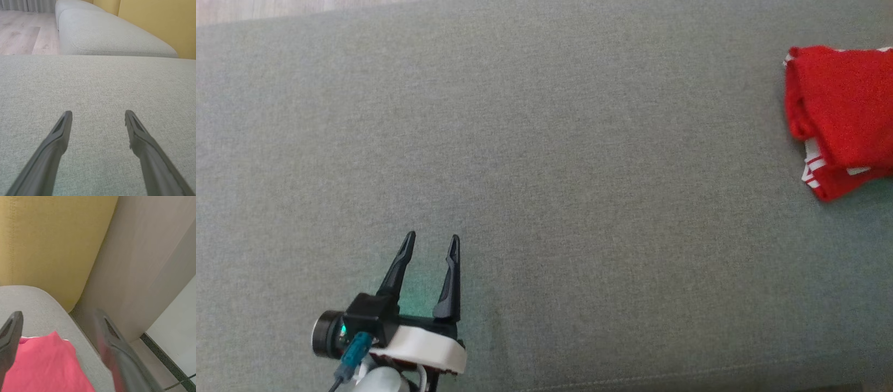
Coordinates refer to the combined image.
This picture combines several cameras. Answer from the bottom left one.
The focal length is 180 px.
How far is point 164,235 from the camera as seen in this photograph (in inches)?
18.99

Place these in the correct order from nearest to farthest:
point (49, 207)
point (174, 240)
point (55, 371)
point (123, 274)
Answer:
point (55, 371) → point (49, 207) → point (174, 240) → point (123, 274)

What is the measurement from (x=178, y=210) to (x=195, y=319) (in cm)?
40.2

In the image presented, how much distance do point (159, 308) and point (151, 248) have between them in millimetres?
287

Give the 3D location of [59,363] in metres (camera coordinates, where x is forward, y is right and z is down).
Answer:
(0.204, -0.045, 0.083)

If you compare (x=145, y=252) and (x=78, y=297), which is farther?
(x=78, y=297)

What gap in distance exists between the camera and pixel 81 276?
1.970ft

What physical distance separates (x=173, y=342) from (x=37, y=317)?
2.029 ft

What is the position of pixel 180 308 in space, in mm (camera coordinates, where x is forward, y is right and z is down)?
(723, 293, 53)

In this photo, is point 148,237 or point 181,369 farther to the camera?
point 181,369

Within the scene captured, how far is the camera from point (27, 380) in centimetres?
16.7

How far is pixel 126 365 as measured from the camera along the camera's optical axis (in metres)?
0.075

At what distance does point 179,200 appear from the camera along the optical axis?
442mm

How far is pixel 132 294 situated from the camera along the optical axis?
586 millimetres

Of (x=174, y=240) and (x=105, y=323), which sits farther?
(x=174, y=240)

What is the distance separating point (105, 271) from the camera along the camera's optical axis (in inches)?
24.46

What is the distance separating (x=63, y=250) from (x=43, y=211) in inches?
4.84

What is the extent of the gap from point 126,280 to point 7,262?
1.173 ft

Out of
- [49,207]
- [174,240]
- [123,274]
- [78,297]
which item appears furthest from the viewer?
[78,297]

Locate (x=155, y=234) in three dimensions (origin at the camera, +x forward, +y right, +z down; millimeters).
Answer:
(493, 140, -148)

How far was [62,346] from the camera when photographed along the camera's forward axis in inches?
8.86

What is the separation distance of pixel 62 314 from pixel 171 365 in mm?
597

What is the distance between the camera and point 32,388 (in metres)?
0.165
